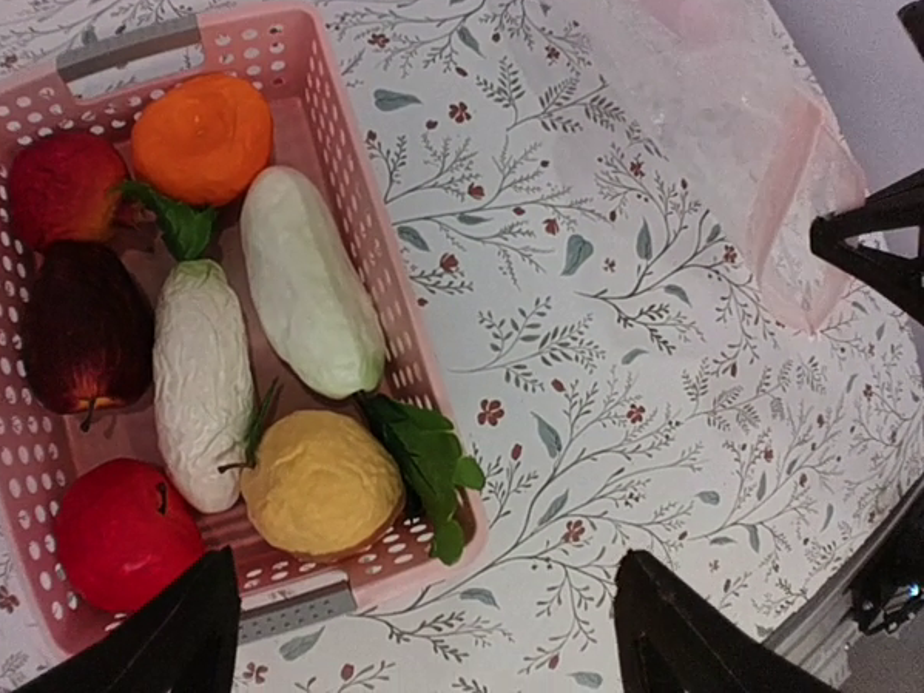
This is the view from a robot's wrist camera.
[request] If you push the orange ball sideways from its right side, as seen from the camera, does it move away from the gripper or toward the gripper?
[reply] away from the gripper
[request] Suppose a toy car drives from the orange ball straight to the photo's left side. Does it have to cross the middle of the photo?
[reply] no
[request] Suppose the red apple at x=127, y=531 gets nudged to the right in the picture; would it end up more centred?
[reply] yes
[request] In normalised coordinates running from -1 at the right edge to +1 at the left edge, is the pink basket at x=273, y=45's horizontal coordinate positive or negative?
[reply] positive
